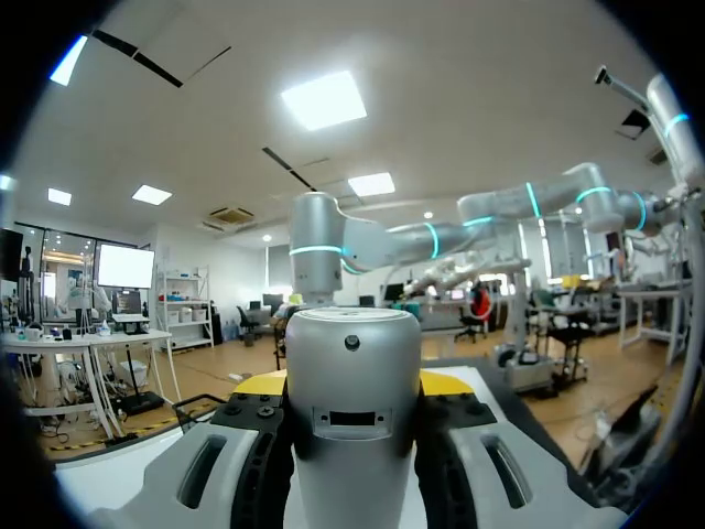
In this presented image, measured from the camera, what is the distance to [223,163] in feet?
7.45

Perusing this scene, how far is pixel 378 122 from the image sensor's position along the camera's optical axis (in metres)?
1.97

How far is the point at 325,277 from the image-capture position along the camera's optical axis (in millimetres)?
401

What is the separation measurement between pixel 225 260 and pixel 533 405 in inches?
244.56

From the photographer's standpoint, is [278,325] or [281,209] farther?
[281,209]

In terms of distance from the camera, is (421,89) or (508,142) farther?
(508,142)

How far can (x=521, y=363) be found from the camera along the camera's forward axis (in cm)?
154.8

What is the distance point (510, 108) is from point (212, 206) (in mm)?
4482

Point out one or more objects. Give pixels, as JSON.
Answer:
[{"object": "probe", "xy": [353, 409]}]

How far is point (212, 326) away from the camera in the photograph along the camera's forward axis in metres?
4.25

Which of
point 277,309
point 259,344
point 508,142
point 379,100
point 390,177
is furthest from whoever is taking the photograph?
point 277,309

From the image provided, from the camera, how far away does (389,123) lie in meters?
1.99

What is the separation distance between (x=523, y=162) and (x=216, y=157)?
4015 mm

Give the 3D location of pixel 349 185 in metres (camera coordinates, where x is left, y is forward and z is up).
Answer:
(0.123, 3.367, 1.317)

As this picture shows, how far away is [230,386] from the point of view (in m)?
2.19

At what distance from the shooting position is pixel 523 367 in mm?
1471

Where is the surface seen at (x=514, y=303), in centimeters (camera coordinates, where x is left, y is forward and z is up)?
(-151.6, 187.5, -29.9)

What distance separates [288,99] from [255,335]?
5280mm
